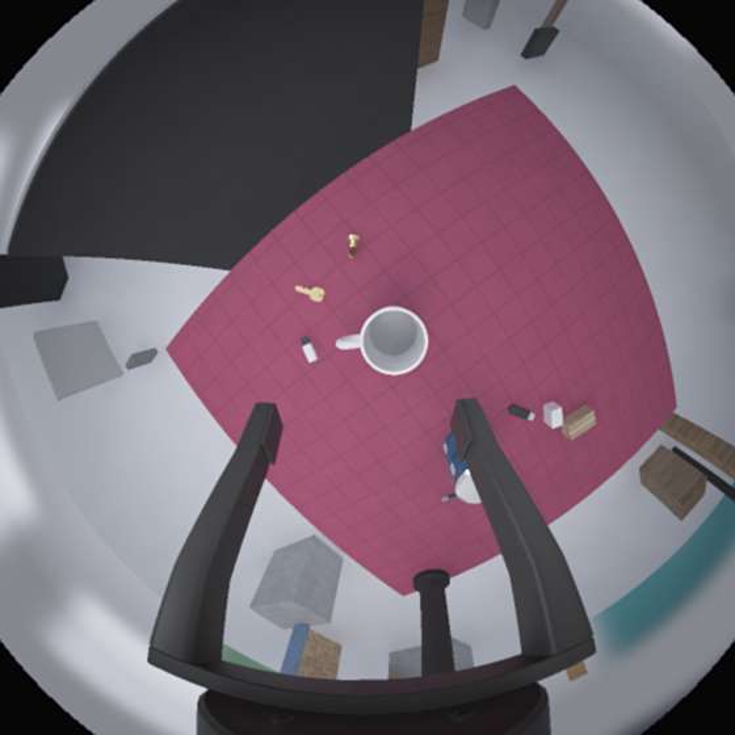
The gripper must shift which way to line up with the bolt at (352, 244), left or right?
The bolt at (352, 244)? left.
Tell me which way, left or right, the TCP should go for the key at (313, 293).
That's left.
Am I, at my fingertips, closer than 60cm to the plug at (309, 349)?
Yes
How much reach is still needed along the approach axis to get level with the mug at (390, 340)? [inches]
Roughly 10.7in.
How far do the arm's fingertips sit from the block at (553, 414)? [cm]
The fingertips are 41.9cm from the block at (553, 414).
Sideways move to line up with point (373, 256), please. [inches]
About 0.6in right.
